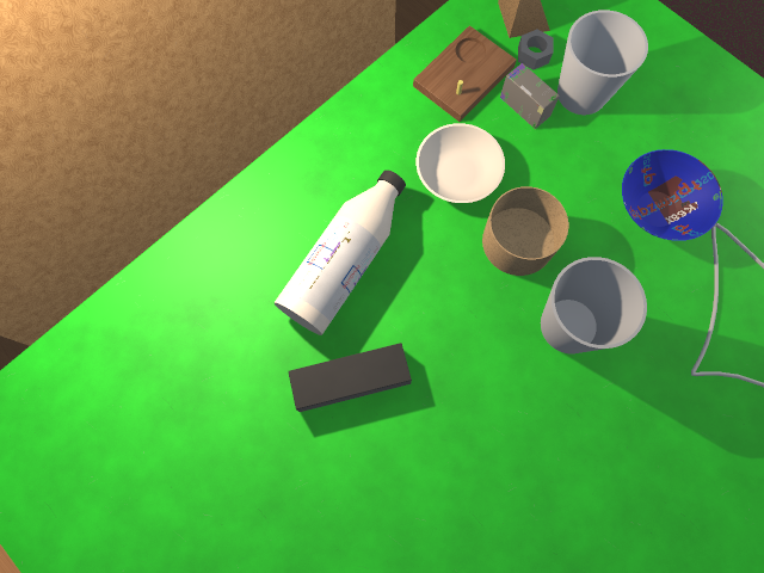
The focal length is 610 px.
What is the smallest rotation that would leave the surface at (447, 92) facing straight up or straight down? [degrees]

0

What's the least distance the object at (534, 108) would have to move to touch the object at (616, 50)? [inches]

0.6

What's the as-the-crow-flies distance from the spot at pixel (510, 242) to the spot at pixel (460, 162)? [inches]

4.5

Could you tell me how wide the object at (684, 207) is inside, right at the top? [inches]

4.2

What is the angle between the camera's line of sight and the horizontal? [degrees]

73

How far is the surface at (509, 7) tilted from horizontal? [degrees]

90

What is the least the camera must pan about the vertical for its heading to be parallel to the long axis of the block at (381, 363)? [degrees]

78

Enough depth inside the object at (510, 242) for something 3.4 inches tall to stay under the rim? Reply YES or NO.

NO

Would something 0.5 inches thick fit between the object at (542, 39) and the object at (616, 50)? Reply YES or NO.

YES

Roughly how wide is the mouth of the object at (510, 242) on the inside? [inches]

3.1

